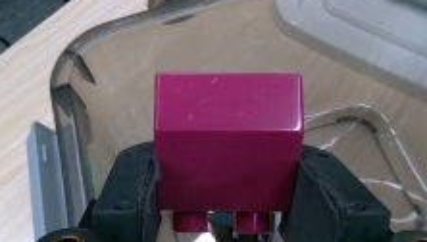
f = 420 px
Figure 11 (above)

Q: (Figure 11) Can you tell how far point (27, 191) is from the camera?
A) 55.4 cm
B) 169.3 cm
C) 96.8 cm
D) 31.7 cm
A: D) 31.7 cm
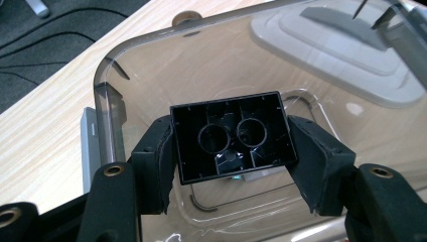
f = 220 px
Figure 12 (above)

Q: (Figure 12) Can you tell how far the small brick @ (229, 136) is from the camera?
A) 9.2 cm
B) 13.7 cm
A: A) 9.2 cm
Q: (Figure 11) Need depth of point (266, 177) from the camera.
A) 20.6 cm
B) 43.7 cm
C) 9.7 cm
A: C) 9.7 cm
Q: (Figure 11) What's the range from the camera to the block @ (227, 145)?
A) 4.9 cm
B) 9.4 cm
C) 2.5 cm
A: B) 9.4 cm
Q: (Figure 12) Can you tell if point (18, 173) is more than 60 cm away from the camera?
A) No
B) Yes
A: A) No
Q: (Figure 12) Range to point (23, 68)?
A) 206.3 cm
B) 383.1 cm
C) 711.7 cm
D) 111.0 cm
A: D) 111.0 cm
